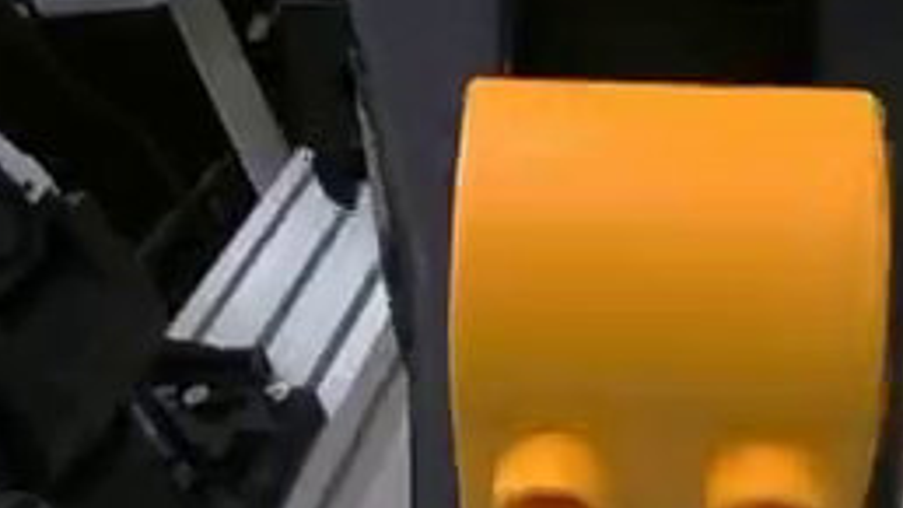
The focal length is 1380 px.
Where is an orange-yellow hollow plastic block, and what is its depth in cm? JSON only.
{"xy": [666, 246], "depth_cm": 9.9}
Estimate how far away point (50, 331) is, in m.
0.42
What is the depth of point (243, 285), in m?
0.67
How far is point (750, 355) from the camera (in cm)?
9.8
